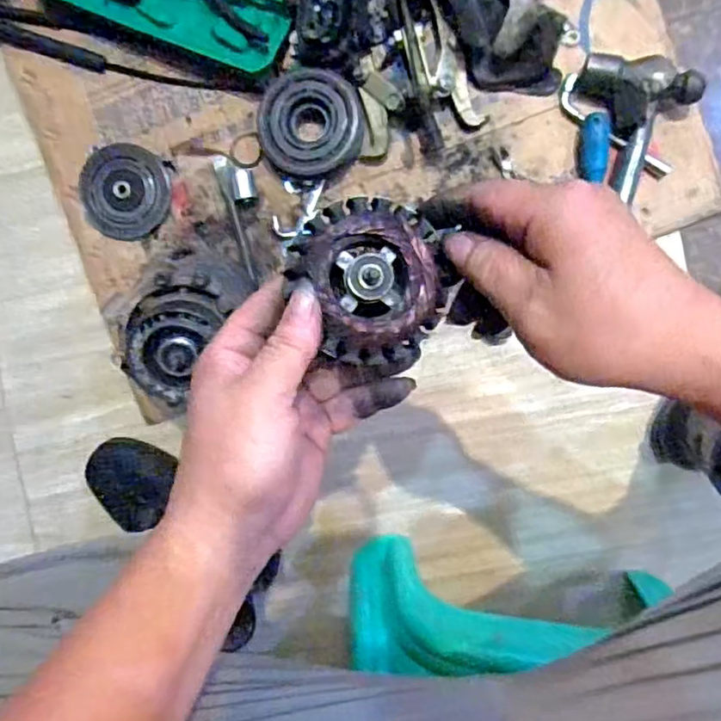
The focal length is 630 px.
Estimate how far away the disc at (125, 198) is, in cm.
73.5
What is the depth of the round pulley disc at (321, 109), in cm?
69.4
